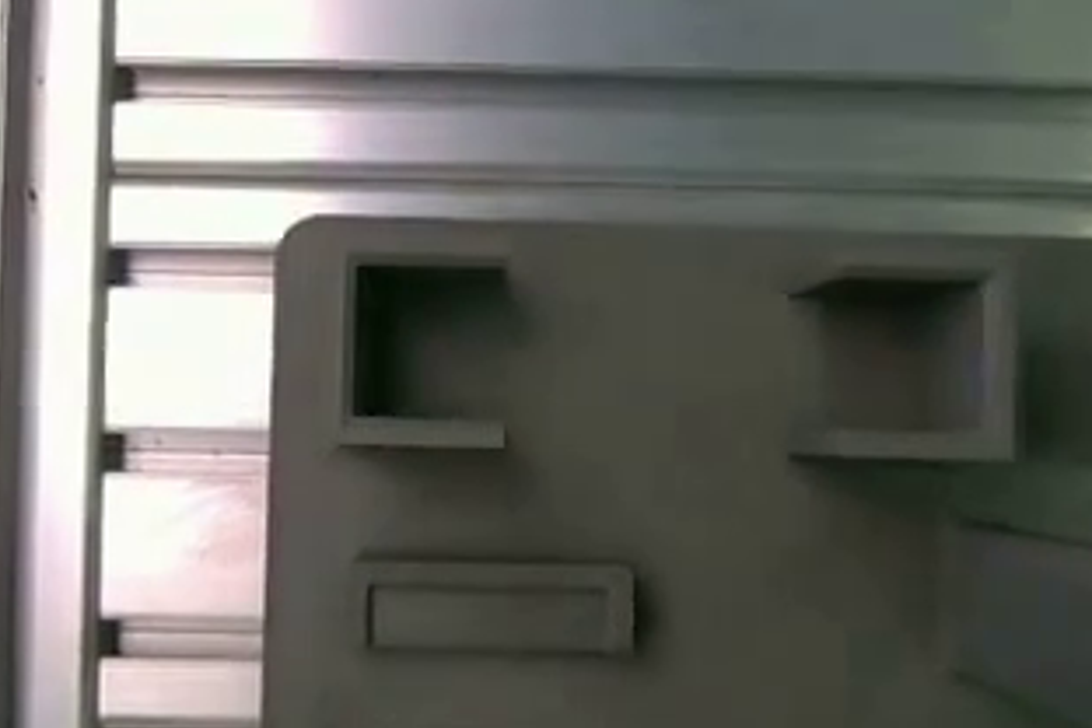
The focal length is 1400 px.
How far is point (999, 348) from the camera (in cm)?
25.5
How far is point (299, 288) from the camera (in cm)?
29.4
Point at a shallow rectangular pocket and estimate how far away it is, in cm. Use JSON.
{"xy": [495, 614], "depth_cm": 28.1}
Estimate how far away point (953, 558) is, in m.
0.290
